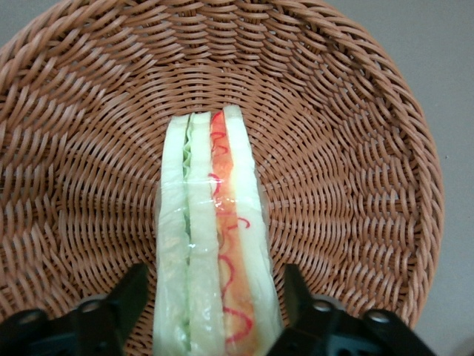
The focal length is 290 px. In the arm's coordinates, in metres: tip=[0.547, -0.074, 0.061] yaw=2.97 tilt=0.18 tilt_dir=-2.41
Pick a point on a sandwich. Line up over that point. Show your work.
Sandwich: at (213, 245)
Where the gripper would land: (217, 273)
Gap right in the image ≈ -0.003 m
Gap up in the image ≈ 0.024 m
Image right, in the arm's axes = (cos(yaw), sin(yaw)) = (cos(2.97), sin(2.97)) = (-0.985, 0.171)
Image up, in the arm's axes = (-sin(yaw), cos(yaw)) = (-0.171, -0.985)
Move = gap right * image right + gap up * image up = -0.003 * (-0.985, 0.171) + 0.024 * (-0.171, -0.985) = (-0.001, -0.024) m
Goal = tip + move = (0.547, -0.074) + (-0.001, -0.024) = (0.546, -0.098) m
Distance to move = sqrt((-0.001)^2 + (-0.024)^2) = 0.024 m
Lined up to begin with (within 0.02 m)? 0.024 >= 0.02, so no
